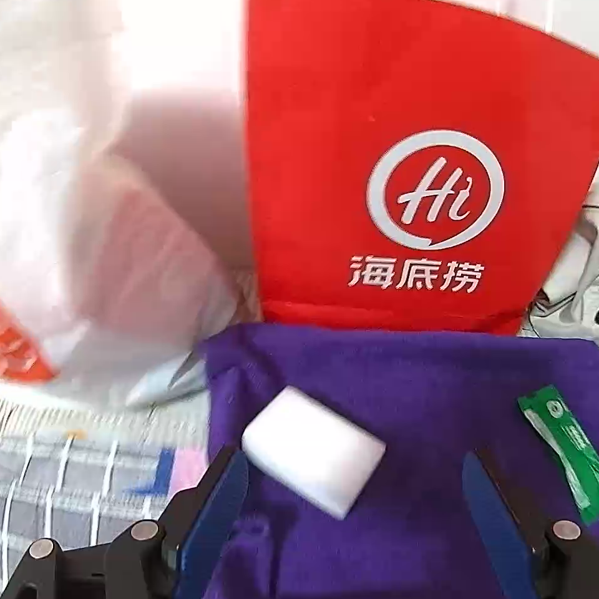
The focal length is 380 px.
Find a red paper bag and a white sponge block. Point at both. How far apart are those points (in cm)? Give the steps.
Red paper bag: at (425, 145), depth ≈ 18.6 cm
White sponge block: at (297, 440), depth ≈ 23.4 cm
Difference across the image ≈ 18.4 cm
Depth difference = 23.4 - 18.6 = 4.8 cm
Distance = √(difference across the image² + depth difference²) = √(18.4² + 4.8²) = 19.0 cm
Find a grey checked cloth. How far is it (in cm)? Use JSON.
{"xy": [37, 480], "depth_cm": 20.8}
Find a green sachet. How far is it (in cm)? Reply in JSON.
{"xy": [588, 477], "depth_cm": 26.7}
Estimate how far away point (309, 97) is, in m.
0.16
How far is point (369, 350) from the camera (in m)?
0.30
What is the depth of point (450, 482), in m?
0.26
